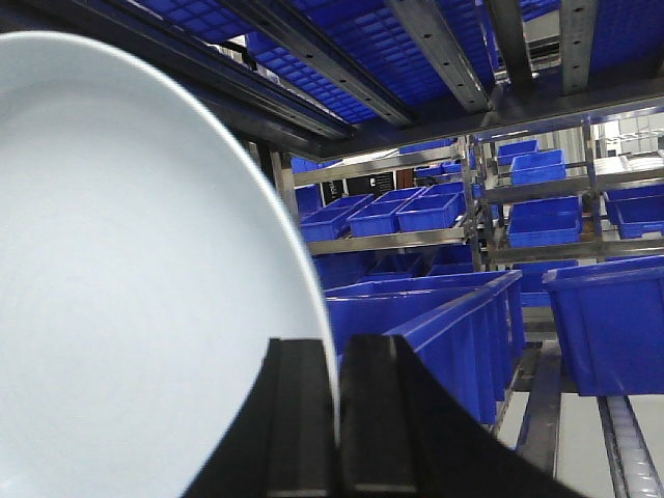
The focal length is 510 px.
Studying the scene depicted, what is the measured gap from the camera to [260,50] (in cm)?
77.7

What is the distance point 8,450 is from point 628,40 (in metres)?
0.91

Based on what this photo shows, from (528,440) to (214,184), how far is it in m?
0.53

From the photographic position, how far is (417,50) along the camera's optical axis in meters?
0.80

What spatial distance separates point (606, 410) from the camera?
0.67 m

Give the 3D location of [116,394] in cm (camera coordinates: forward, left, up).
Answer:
(16.4, 6.9, -5.2)

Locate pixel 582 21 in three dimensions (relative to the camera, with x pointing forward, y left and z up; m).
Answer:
(0.647, -0.314, 0.266)

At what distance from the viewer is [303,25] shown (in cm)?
62.9

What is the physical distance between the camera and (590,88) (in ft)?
3.00

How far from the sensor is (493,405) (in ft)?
1.95

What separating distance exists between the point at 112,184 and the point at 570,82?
89.1cm

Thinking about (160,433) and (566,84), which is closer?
(160,433)

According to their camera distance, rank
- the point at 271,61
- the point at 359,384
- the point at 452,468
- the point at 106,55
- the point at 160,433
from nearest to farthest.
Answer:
the point at 452,468 < the point at 359,384 < the point at 106,55 < the point at 160,433 < the point at 271,61

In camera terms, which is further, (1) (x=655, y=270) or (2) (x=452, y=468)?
(1) (x=655, y=270)

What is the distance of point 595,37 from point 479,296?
17.94 inches

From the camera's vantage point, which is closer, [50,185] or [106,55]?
[106,55]

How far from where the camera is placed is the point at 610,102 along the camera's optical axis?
0.90m

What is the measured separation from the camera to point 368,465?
0.08 metres

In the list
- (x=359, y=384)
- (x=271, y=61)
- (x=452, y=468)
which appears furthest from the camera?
(x=271, y=61)

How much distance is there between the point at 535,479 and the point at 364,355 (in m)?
0.04

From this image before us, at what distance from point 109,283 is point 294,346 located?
0.08 meters

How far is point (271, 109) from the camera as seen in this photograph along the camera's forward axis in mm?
973

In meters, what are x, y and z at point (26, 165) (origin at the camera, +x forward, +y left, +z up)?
(0.168, 0.100, 0.022)
